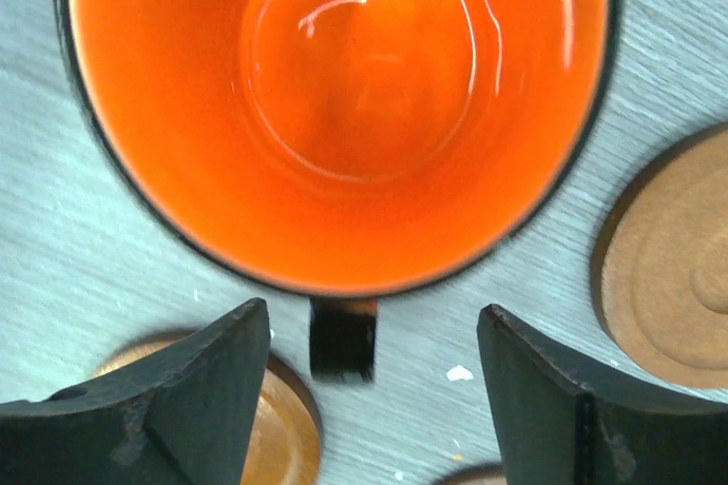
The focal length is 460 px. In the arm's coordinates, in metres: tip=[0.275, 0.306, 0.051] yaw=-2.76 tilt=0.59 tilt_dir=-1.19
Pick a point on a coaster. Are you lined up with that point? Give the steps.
Coaster: pixel (714, 255)
Going straight down, the gripper lands at: (373, 278)
Gap right in the image ≈ 0.133 m
Gap up in the image ≈ 0.011 m
Image right, in the arm's axes = (cos(yaw), sin(yaw)) = (cos(-2.76), sin(-2.76)) = (-0.928, -0.372)
Image up, in the arm's axes = (-sin(yaw), cos(yaw)) = (0.372, -0.928)
Move = gap right × image right + gap up × image up = 0.133 × (-0.928, -0.372) + 0.011 × (0.372, -0.928) = (-0.119, -0.060) m
New position = tip + move = (0.275, 0.306) + (-0.119, -0.060) = (0.156, 0.246) m
Distance to move = √((-0.119)² + (-0.060)²) = 0.133 m
Lined up (within 0.02 m)? 0.133 ≥ 0.02, so no
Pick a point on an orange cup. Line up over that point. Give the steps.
Orange cup: pixel (342, 136)
Going straight down, the gripper lands at: (373, 278)
Gap right in the image ≈ -0.011 m
Gap up in the image ≈ 0.056 m
Image right, in the arm's axes = (cos(yaw), sin(yaw)) = (cos(-2.76), sin(-2.76)) = (-0.928, -0.372)
Image up, in the arm's axes = (-sin(yaw), cos(yaw)) = (0.372, -0.928)
Move = gap right × image right + gap up × image up = -0.011 × (-0.928, -0.372) + 0.056 × (0.372, -0.928) = (0.031, -0.048) m
New position = tip + move = (0.275, 0.306) + (0.031, -0.048) = (0.306, 0.258) m
Distance to move = √(0.031² + (-0.048)²) = 0.057 m
Lined up before moving (within 0.02 m)? 0.057 ≥ 0.02, so no
